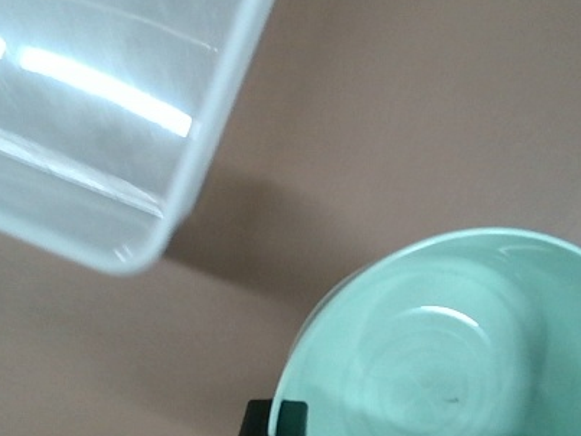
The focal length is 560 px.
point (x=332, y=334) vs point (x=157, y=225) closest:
Point (x=332, y=334)
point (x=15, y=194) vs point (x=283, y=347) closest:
Point (x=15, y=194)
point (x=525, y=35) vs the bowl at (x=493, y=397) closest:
The bowl at (x=493, y=397)
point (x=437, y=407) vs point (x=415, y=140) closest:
Point (x=437, y=407)
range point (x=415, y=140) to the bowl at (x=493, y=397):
12.3 cm
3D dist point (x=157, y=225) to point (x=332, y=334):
8.7 cm
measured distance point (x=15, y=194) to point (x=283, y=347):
13.5 cm
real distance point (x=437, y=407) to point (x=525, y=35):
18.0 cm
